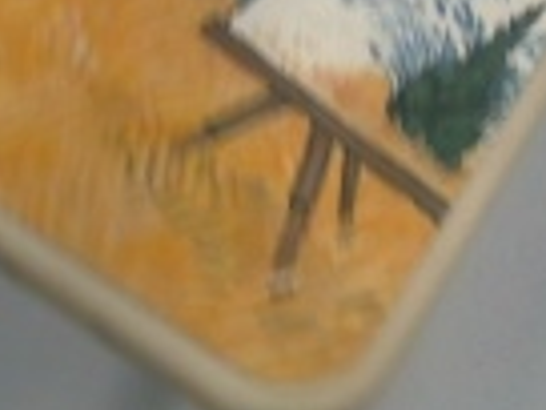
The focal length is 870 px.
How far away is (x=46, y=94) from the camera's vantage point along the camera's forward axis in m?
0.128

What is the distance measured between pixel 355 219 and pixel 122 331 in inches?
1.37

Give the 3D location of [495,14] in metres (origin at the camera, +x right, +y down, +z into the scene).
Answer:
(0.033, -0.029, 0.138)

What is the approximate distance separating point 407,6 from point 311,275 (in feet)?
0.155

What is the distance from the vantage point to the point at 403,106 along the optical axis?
0.130m

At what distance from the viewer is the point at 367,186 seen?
0.124 m

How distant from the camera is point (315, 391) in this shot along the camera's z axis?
111 millimetres

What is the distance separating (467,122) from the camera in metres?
0.130

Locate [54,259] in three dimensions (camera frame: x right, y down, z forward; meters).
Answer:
(-0.030, 0.007, 0.117)

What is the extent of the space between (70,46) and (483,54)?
6.2cm

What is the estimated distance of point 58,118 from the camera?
0.126 metres

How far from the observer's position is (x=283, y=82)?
0.130 metres

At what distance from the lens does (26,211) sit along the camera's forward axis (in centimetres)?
12.0

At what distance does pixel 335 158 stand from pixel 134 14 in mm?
39

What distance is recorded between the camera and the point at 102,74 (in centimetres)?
12.8

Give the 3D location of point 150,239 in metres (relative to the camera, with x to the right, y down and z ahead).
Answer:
(-0.017, 0.005, 0.119)
